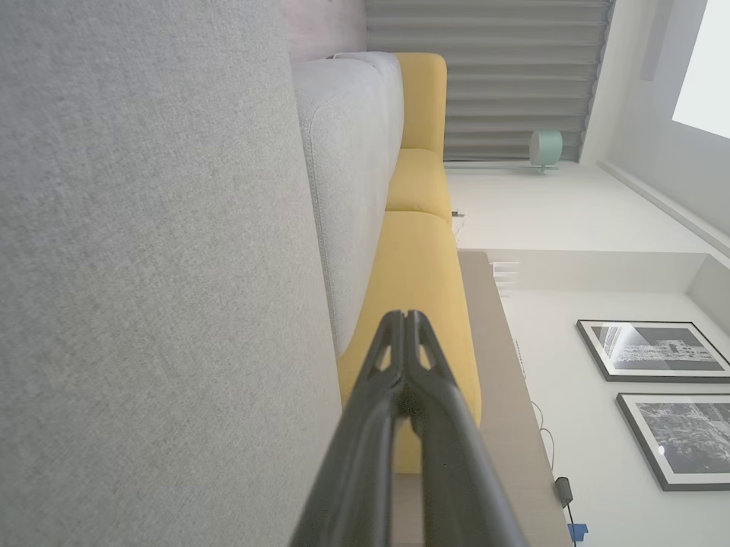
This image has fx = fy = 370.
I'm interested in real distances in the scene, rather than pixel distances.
Operator: Between the point at [309, 26] and the point at [630, 176], how far is it?
Robot: Roughly 290 cm
Operator: Depth reading at the point at [699, 487]?
Robot: Roughly 108 cm
Operator: what is distance of the point at [309, 26] to the camera
Robot: Roughly 167 cm
Operator: closer one? the point at [360, 30] / the point at [41, 162]
Robot: The point at [41, 162]
Operator: The point at [148, 165] is less than 9 cm from camera, true? True or false?
Robot: False
Operator: Please give distance of the point at [148, 165] from the point at [699, 487].
Robot: Roughly 171 cm
